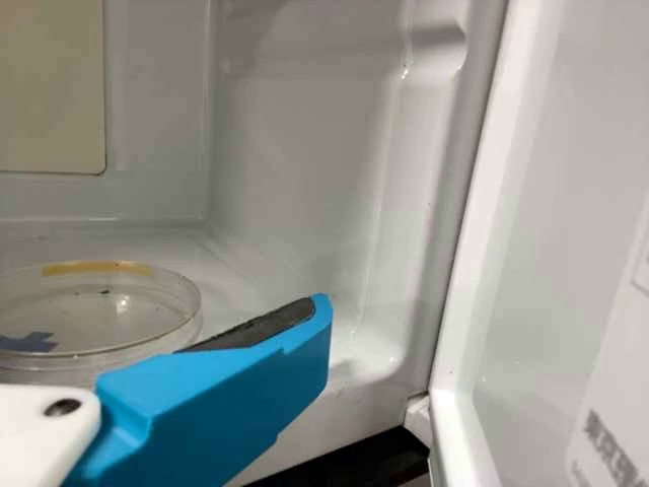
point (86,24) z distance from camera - 0.34 meters
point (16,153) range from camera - 0.35 meters
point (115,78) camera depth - 0.36 meters
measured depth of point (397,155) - 0.21 meters
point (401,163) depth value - 0.21 meters
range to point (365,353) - 0.23 meters
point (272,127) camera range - 0.31 meters
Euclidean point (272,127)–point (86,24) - 0.17 meters
